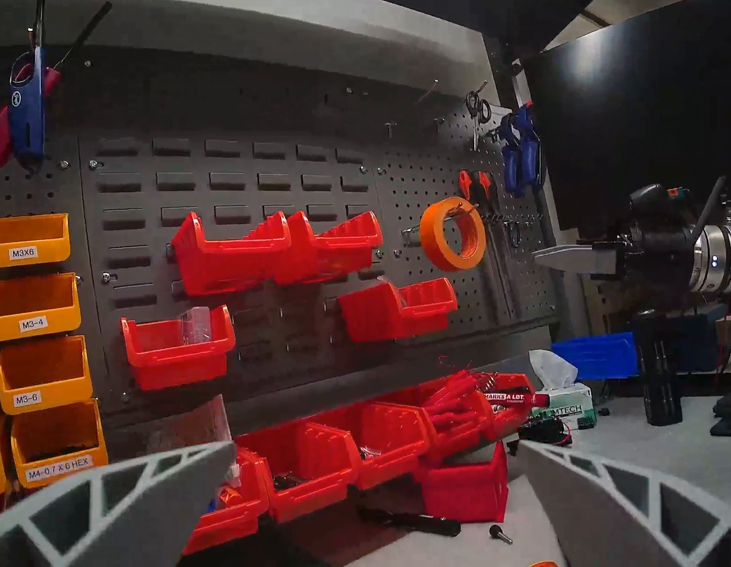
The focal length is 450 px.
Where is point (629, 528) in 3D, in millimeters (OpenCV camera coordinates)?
(45, 41, 66)

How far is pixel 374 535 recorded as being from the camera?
53.1 cm

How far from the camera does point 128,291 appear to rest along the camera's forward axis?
21.75 inches

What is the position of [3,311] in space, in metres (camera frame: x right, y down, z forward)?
(-0.407, 0.025, 0.449)

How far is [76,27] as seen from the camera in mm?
673

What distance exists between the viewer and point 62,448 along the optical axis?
44.8cm

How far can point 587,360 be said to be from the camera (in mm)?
875

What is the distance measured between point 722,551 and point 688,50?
0.921 meters

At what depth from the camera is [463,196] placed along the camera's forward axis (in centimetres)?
90.5

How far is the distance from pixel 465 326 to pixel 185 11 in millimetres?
789

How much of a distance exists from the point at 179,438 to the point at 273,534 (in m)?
0.223

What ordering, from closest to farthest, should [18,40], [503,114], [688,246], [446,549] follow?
[688,246]
[446,549]
[18,40]
[503,114]

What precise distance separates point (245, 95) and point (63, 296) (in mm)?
402

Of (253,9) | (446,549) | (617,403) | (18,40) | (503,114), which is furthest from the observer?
(503,114)

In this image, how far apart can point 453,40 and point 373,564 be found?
1.217 metres

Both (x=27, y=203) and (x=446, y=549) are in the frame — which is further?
(x=27, y=203)

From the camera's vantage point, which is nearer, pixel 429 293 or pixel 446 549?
pixel 446 549

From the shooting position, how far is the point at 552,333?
1028 mm

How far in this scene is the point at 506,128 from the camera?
0.946 m

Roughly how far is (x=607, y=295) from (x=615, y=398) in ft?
1.333

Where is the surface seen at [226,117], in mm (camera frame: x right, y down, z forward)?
(-209, -252, 670)

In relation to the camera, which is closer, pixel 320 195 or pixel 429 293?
pixel 429 293

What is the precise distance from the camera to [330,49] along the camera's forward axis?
94.2 centimetres
